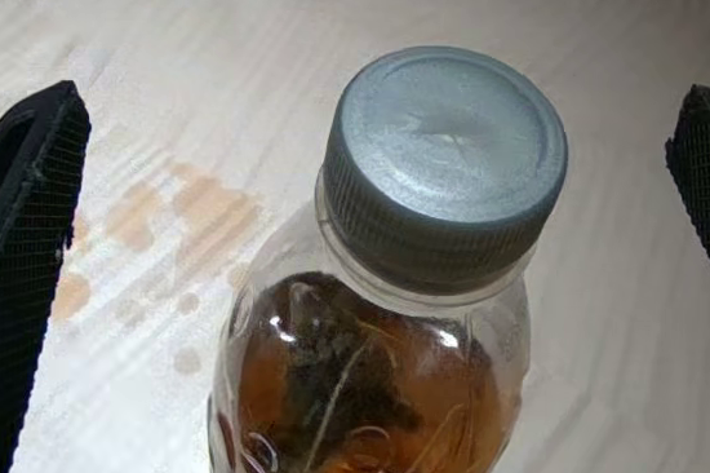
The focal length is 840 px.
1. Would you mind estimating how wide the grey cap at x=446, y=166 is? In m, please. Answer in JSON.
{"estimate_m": 0.030}
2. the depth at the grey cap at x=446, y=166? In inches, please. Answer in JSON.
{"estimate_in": 4.1}
